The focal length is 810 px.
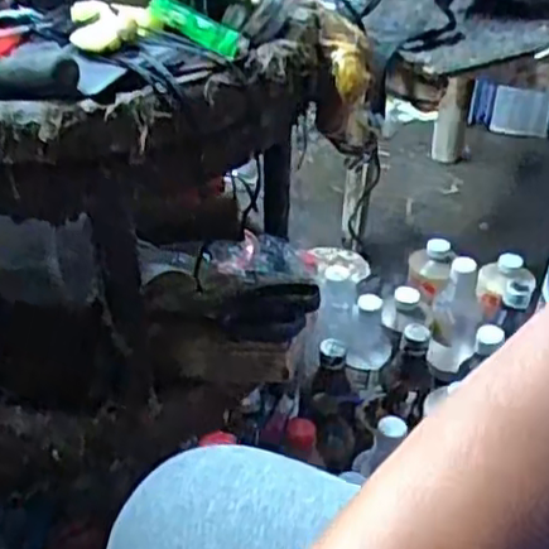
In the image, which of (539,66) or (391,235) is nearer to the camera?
(539,66)

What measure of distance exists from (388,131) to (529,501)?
1.37 m

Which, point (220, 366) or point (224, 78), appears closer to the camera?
point (224, 78)

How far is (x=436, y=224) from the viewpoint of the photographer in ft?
4.81

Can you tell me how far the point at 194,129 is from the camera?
0.53 m

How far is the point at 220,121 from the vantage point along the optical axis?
1.763 feet

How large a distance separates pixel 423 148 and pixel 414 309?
2.088 ft

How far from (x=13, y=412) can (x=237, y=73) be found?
0.33 m

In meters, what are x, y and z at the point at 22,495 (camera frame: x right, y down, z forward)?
(-0.265, 0.232, 0.836)

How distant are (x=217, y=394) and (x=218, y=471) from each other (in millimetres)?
223

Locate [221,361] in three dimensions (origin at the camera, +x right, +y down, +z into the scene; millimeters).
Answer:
(-44, 72, 663)

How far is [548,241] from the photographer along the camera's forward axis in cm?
148.3

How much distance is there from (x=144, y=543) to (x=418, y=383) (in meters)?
0.52

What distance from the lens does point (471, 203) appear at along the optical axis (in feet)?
4.82

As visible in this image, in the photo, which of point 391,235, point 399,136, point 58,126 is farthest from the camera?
point 399,136

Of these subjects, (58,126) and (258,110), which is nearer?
(58,126)

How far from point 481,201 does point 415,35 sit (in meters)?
0.53

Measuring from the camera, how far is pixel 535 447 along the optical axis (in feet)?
0.91

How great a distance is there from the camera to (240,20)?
616 millimetres

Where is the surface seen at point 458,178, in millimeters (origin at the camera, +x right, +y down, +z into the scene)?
(343, -179, 1517)

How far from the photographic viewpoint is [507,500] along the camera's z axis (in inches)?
10.82

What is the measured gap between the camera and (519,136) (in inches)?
64.38

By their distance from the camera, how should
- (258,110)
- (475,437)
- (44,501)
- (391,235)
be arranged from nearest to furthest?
(475,437)
(258,110)
(44,501)
(391,235)
